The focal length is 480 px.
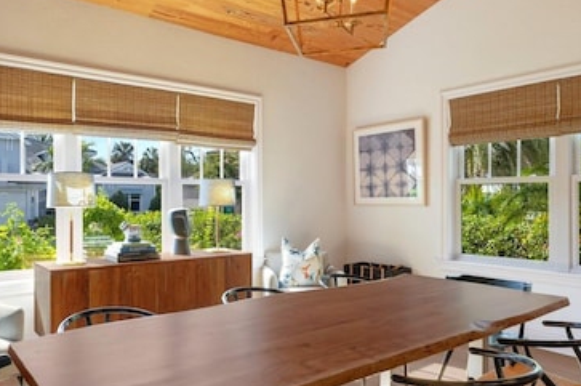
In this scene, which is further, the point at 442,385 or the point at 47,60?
the point at 47,60

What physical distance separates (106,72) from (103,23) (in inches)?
16.1

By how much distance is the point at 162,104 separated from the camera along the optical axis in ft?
13.5

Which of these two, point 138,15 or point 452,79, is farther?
point 452,79

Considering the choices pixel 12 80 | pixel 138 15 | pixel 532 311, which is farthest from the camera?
pixel 138 15

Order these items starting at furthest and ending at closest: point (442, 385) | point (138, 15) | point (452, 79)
point (452, 79), point (138, 15), point (442, 385)

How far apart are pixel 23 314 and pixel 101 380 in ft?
6.62

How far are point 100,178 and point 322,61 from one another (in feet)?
9.35

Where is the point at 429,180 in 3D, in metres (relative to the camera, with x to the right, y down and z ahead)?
(1.34, -0.13, 5.01)

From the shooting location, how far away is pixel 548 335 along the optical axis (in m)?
4.27

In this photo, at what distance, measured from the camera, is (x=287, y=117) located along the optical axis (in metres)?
5.11

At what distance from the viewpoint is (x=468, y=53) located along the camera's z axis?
15.6 ft

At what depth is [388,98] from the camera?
534cm

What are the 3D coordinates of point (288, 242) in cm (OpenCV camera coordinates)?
(-4, 51, 496)

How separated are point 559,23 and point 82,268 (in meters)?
4.20

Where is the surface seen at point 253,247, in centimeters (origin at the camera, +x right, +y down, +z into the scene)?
(-39, 55, 484)

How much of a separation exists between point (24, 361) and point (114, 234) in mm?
2553

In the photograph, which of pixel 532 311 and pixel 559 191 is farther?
pixel 559 191

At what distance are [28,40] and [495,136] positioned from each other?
3.98 m

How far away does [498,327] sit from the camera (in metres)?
2.06

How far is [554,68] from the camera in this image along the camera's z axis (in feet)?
14.0

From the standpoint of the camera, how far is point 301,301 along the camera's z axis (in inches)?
93.7

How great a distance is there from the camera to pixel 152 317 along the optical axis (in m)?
2.01
